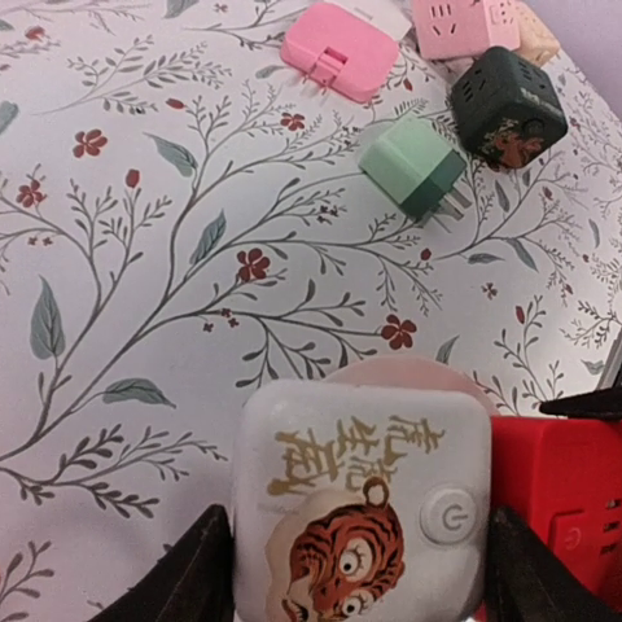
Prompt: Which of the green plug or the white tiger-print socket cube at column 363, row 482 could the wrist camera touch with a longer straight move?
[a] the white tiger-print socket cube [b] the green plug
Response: b

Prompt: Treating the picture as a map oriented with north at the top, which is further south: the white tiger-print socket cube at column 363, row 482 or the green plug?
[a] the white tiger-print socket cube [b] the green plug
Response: a

